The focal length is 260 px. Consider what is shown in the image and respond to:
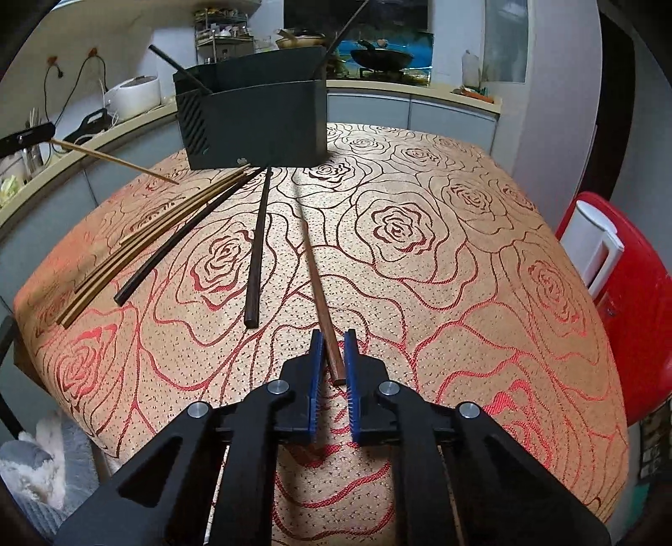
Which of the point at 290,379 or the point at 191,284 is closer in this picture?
the point at 290,379

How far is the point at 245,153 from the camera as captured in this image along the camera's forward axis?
1.005ft

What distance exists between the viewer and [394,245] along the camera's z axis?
0.627 feet

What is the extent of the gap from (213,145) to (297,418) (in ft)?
1.182

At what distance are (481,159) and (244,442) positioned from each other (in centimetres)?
50.8

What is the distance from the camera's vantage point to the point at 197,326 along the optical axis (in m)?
0.137

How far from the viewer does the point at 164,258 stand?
18.2 cm

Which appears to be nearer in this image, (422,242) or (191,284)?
(191,284)

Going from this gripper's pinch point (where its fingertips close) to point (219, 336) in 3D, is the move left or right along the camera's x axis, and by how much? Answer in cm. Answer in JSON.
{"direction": "left", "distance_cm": 6.5}

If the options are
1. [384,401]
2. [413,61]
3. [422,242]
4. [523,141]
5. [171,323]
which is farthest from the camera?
[413,61]

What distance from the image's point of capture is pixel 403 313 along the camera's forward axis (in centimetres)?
14.5

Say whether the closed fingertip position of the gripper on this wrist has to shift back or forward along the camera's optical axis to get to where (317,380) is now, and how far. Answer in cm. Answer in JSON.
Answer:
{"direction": "back", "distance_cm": 4.3}

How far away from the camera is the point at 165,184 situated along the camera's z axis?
0.304m

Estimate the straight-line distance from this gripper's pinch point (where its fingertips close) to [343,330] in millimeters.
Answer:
11

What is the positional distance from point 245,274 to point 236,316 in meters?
0.036

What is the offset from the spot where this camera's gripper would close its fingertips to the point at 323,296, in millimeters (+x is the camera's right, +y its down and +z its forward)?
(-7, -24, 25)

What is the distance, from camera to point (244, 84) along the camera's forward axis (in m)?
0.268

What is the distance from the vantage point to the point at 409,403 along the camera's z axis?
2.77 inches

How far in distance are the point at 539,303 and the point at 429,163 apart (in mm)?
263

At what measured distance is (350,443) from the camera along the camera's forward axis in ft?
0.306

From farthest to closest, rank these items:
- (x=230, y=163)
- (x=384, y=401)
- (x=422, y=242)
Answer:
(x=230, y=163)
(x=422, y=242)
(x=384, y=401)

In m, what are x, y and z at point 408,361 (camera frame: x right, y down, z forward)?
(0.038, 0.044, 0.123)

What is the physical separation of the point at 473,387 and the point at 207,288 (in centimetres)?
17.0

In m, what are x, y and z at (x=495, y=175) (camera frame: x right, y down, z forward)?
(0.258, -0.159, 0.330)

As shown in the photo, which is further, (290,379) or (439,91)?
(439,91)

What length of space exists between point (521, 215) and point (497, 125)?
911 millimetres

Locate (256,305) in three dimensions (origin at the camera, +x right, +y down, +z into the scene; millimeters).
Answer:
(-45, 17, 145)
